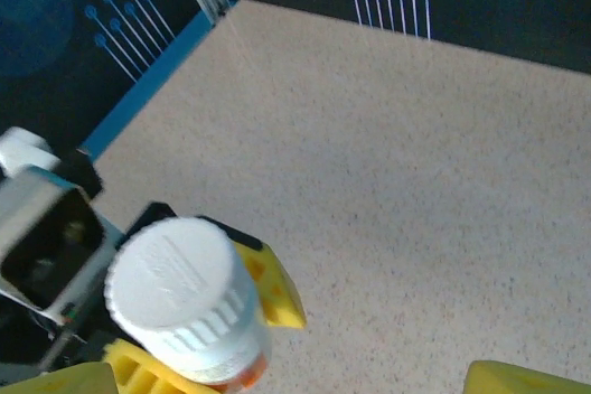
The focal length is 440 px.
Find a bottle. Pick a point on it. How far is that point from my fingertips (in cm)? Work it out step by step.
Where the fingertips would meet: pixel (289, 384), depth ~ 9.3 cm
Bottle: pixel (193, 301), depth ~ 12.6 cm
Forward = object depth - fingertip depth = 12.6 - 9.3 = 3.3 cm
Right of the fingertips ~ -2.7 cm
Down from the fingertips ~ -1.2 cm
Distance = sqrt(forward**2 + right**2 + down**2) = sqrt(3.3**2 + (-2.7)**2 + (-1.2)**2) = 4.4 cm
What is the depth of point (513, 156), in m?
0.464
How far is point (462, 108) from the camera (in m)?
0.513
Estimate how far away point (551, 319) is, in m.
0.382
